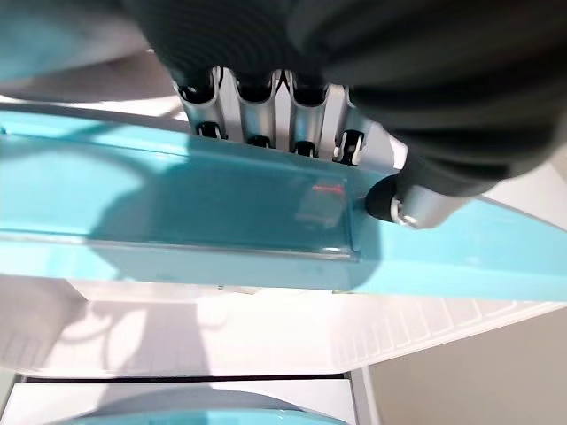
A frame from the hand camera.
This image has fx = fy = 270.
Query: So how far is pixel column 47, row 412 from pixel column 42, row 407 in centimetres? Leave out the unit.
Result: 0.8
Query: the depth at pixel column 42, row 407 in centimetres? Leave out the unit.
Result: 32.9
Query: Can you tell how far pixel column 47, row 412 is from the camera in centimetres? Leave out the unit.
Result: 32.7
